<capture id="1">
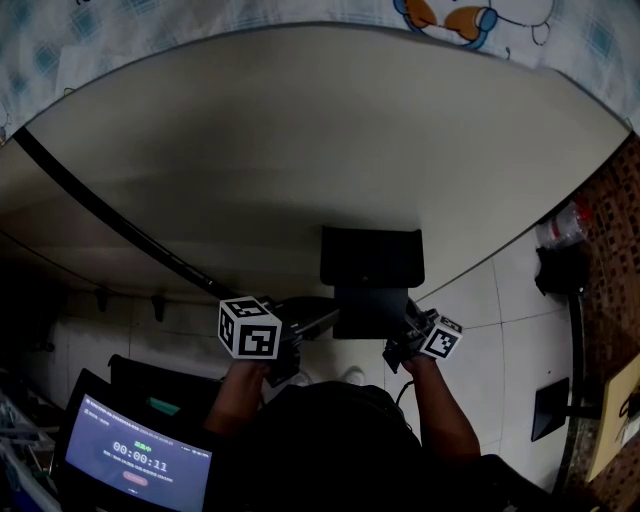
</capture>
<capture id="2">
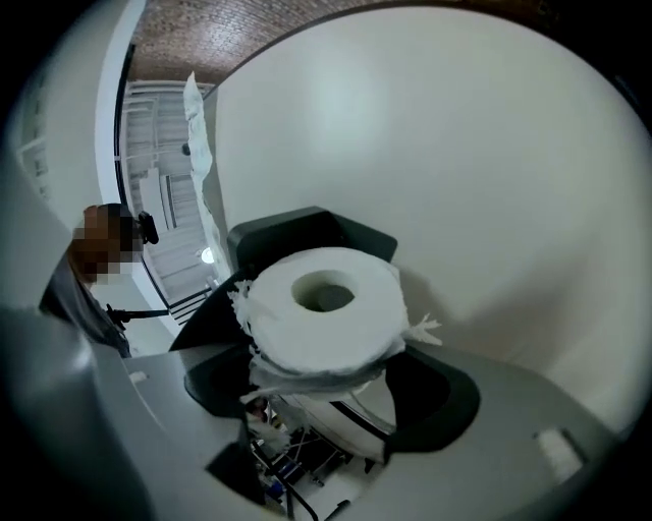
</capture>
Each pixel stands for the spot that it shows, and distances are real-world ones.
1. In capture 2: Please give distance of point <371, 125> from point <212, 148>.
Roughly 0.411 meters.
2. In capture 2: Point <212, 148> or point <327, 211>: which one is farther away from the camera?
Point <212, 148>.
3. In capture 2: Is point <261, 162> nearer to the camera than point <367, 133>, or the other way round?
Point <367, 133>.
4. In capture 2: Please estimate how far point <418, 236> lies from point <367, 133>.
Roughly 0.096 meters.
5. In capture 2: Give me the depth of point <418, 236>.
Roughly 0.116 meters.
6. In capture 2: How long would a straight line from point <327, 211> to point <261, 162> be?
Roughly 0.144 meters.
